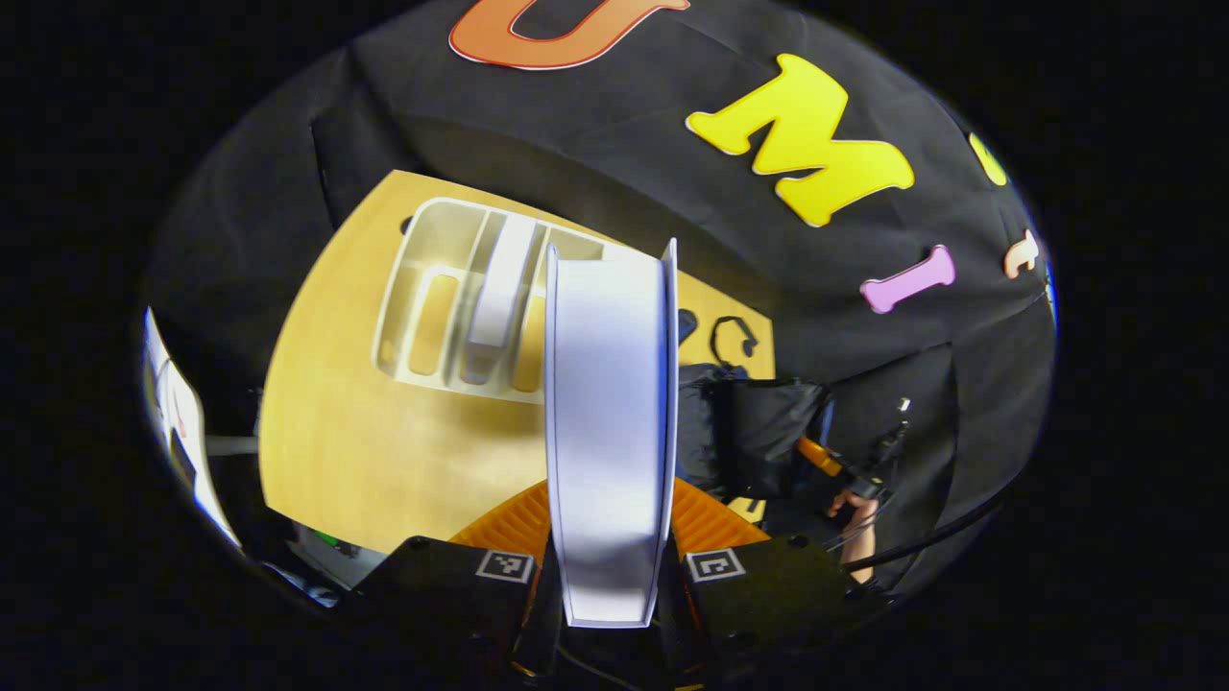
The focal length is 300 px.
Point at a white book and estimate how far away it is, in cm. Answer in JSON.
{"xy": [611, 423], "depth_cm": 9.6}
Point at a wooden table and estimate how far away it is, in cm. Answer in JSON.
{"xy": [383, 461], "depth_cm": 30.7}
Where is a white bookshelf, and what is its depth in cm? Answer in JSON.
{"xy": [462, 307], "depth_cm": 41.0}
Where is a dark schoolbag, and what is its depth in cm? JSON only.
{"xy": [759, 433], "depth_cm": 48.9}
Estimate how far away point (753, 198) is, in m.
0.412
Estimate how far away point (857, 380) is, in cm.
66.7
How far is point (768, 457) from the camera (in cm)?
46.8
